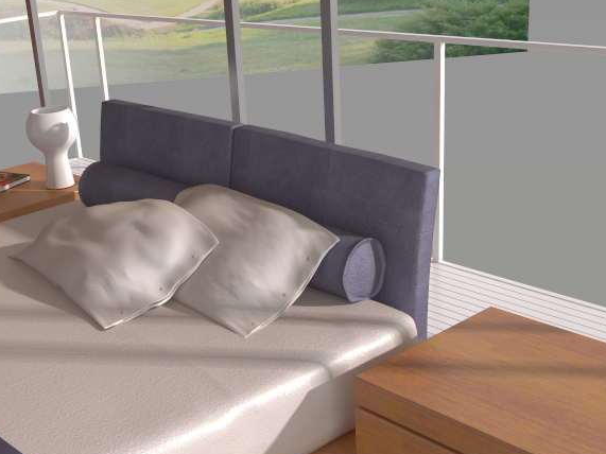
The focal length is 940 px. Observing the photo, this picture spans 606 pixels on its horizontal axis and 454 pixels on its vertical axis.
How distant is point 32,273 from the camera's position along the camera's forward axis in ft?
10.2

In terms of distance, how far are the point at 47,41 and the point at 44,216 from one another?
64.4 ft

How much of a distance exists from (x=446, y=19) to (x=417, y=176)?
20.8 metres

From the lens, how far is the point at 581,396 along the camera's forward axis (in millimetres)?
2222

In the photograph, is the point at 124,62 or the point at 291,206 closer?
the point at 291,206

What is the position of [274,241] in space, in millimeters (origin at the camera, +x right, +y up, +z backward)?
(-85, -42, -2775)

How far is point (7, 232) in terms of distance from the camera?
3.51m

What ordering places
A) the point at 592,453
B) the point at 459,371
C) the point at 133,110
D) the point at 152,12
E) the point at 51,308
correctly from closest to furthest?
the point at 592,453, the point at 459,371, the point at 51,308, the point at 133,110, the point at 152,12

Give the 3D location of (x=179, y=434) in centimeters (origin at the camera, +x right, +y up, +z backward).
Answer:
(-28, -48, -212)

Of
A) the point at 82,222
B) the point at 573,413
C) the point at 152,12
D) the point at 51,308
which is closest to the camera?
the point at 573,413

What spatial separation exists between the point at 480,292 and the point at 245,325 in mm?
1660

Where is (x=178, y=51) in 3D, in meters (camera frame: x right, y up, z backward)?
(-2.97, 4.19, -22.47)

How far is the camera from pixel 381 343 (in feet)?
8.39

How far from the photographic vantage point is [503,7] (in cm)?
2281

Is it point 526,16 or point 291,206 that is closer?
point 291,206

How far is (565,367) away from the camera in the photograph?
7.73ft

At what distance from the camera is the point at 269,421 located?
2.30m

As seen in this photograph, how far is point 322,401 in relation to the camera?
7.96 ft

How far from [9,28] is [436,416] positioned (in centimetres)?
2167

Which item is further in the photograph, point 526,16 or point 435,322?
point 526,16

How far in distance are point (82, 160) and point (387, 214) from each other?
13.3 feet

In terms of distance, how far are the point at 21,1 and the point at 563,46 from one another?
66.2 ft

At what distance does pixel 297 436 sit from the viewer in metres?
2.39
